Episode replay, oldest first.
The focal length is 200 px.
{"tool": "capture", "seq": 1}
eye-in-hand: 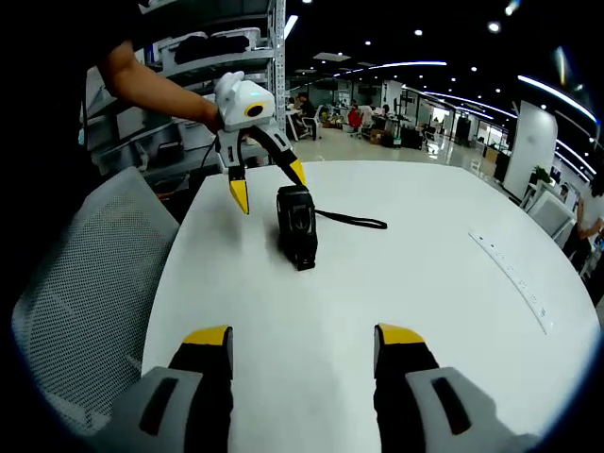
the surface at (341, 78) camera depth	4.6 m
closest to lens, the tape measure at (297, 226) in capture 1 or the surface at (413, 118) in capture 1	the tape measure at (297, 226) in capture 1
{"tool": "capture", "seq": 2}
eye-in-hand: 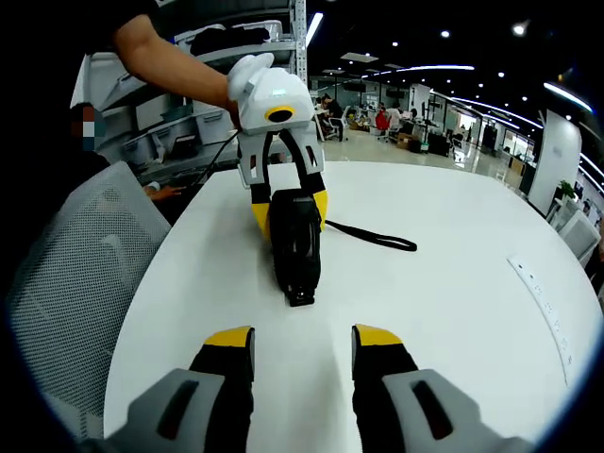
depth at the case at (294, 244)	0.2 m
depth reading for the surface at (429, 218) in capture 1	0.4 m
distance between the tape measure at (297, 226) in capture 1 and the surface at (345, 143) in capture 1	4.3 m
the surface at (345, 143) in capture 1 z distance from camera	4.0 m
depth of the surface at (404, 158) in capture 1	3.3 m
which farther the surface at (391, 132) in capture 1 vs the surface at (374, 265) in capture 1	the surface at (391, 132) in capture 1
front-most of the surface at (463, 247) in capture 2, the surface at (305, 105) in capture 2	the surface at (305, 105) in capture 2
